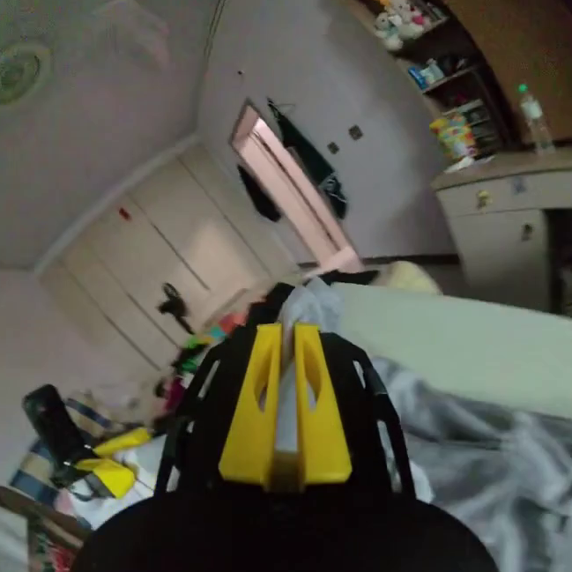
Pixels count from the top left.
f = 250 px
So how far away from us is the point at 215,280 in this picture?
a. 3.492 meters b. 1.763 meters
a
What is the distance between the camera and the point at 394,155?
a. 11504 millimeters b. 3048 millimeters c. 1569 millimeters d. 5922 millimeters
c
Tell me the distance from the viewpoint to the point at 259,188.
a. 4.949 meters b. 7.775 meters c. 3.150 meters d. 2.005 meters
c
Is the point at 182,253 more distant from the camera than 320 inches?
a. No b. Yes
a
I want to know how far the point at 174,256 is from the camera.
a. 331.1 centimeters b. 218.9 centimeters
a
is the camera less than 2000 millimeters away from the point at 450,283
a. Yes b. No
a
